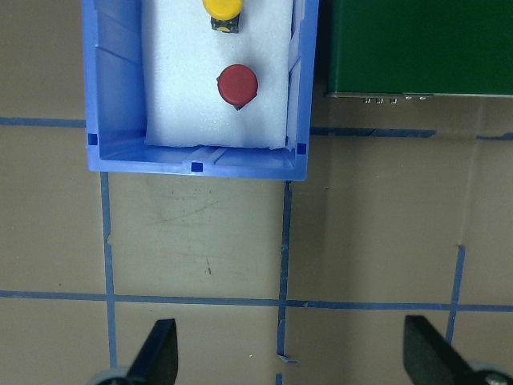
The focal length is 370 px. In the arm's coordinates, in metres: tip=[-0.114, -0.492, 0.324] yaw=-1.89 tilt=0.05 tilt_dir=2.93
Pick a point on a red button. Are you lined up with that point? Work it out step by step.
Red button: pixel (237, 83)
Spot straight below the gripper: (268, 197)
Offset right in the picture ≈ -0.029 m
Offset up in the picture ≈ 0.130 m
Picture right, in the arm's axes = (cos(yaw), sin(yaw)) = (cos(-1.89), sin(-1.89)) = (-0.314, -0.949)
Picture up, in the arm's axes = (-sin(yaw), cos(yaw)) = (0.949, -0.314)
Move = offset right × picture right + offset up × picture up = -0.029 × (-0.314, -0.949) + 0.130 × (0.949, -0.314) = (0.132, -0.013) m
Target = tip + move = (-0.114, -0.492) + (0.132, -0.013) = (0.018, -0.505) m
Distance to move = √(0.132² + (-0.013)²) = 0.133 m
Lined up (within 0.02 m)? 0.133 ≥ 0.02, so no
